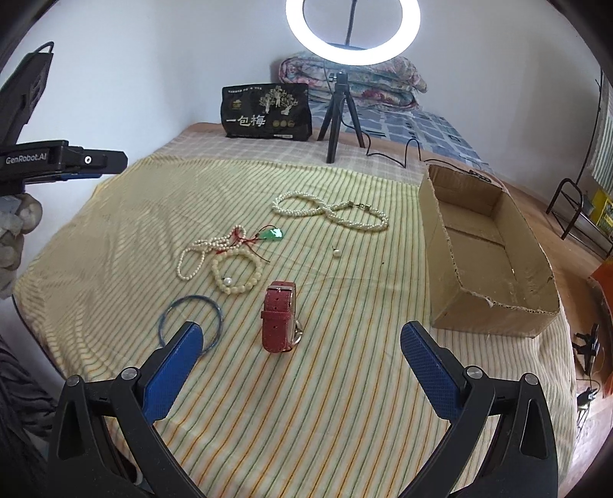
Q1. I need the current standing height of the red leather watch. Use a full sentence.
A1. The red leather watch stands 5.1 centimetres high.

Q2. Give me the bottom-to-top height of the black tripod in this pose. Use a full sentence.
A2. The black tripod rises 16.6 centimetres from the tabletop.

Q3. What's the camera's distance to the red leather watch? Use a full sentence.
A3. From where the picture was taken, the red leather watch is about 16.0 centimetres away.

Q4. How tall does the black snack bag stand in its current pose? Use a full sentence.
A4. In this pose, the height of the black snack bag is 12.5 centimetres.

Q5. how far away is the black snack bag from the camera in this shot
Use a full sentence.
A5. Looking through the camera, the black snack bag is about 50.1 centimetres away.

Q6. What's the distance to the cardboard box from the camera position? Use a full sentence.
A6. From the lens, the cardboard box is about 24.0 centimetres away.

